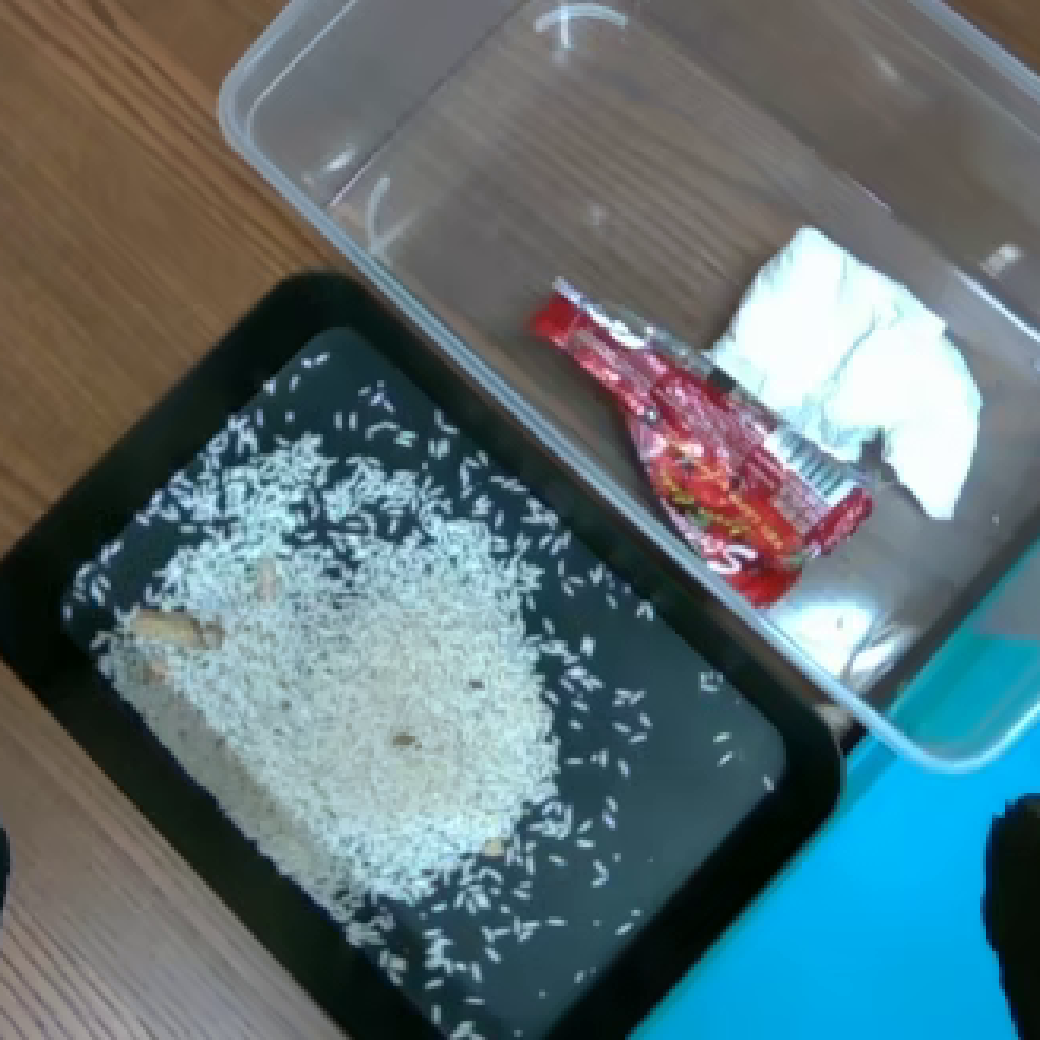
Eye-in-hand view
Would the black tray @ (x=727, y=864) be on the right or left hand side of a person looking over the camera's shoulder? right
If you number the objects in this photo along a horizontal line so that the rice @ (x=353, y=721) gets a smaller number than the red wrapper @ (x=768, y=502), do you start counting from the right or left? left
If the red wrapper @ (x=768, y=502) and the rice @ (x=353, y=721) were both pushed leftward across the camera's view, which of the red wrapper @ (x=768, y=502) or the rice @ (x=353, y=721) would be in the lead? the rice
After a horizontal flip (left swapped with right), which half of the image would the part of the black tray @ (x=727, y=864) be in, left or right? left
